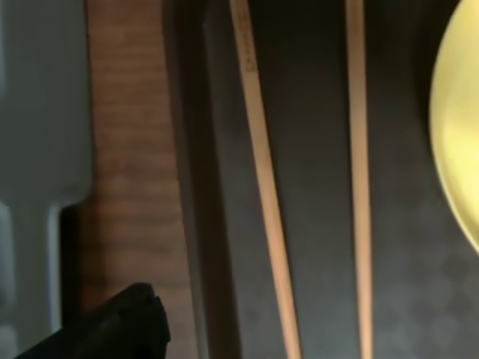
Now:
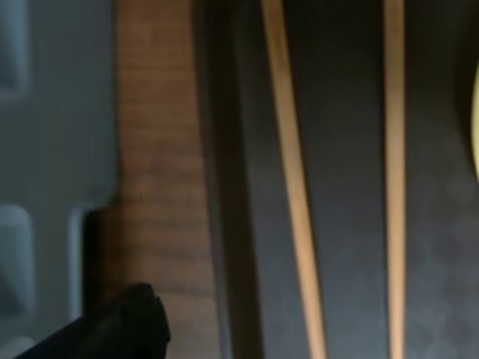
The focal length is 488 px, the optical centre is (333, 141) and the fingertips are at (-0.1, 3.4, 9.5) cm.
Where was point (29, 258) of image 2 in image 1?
[9, 251]
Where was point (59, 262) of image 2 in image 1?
[37, 255]
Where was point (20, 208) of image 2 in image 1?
[0, 203]
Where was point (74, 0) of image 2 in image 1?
[47, 5]
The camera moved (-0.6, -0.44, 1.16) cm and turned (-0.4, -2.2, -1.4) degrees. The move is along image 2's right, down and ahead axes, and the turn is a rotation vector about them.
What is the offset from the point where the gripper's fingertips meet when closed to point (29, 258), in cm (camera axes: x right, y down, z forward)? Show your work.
Same point in image 1: (9, 251)
Lens distortion: small
Without the rotation = (9, 251) rotated by (0.4, 2.2, 1.4) degrees = (33, 237)
Parallax in y = 237 - 258 = -21 px
Pixels from centre = 237 - 141 = 96 px
Depth = (focal length · move down - pixels from centre · move ahead) / parallax = (488 · (-0.44) - 96 · 1.16) / (-21) = (-214.72 - 111.36) / (-21) = -326.08 / (-21) = 15.5 cm
Right of the camera ≈ -9.8 cm
Down from the camera ≈ 3.8 cm
Offset = (right, down, depth) - fingertips = (-9.8, 3.8, 15.5) - (-0.1, 3.4, 9.5) = (-9.7, 0.4, 6.0) cm
Would the fingertips close on that exact spot? no
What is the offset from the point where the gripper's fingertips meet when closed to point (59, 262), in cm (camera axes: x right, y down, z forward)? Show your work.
Same point in image 1: (37, 255)
Lens distortion: small
Without the rotation = (37, 255) rotated by (0.4, 2.2, 1.4) degrees = (60, 242)
Parallax in y = 242 - 262 = -20 px
Pixels from centre = 242 - 141 = 101 px
Depth = (focal length · move down - pixels from centre · move ahead) / parallax = (488 · (-0.44) - 101 · 1.16) / (-20) = (-214.72 - 117.16) / (-20) = -331.88 / (-20) = 16.6 cm
Right of the camera = (x - centre x) · depth / focal length = (59 - 333) · 16.6 / 488 = -9.3 cm
Down from the camera = (y - centre y) · depth / focal length = (262 - 141) · 16.6 / 488 = 4.1 cm
Offset = (right, down, depth) - fingertips = (-9.3, 4.1, 16.6) - (-0.1, 3.4, 9.5) = (-9.2, 0.7, 7.1) cm
Would the fingertips close on that exact spot? no
